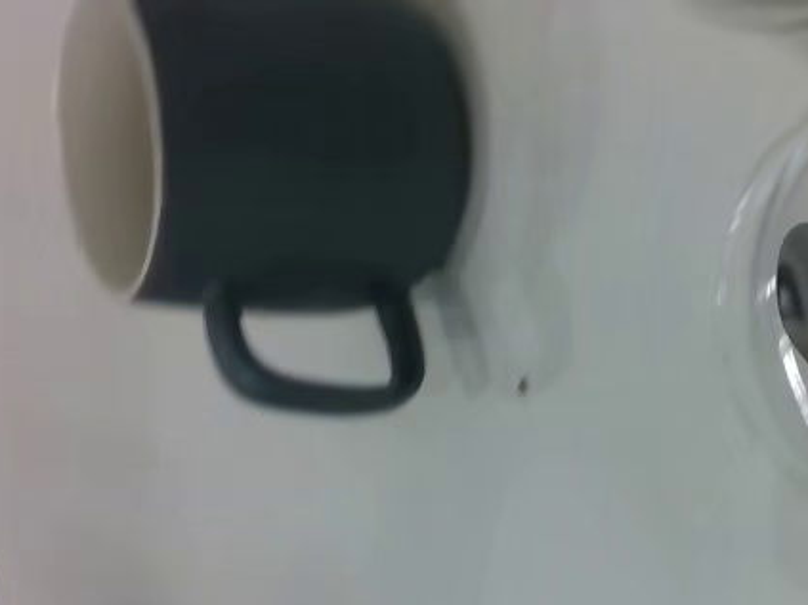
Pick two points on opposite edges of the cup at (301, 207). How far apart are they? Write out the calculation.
Real span ~ 10.8 cm
Edges: (71, 207), (465, 207)
Apparent span = 465 - 71 = 394 px
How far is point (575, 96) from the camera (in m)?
0.291
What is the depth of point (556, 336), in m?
0.311
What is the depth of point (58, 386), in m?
0.665
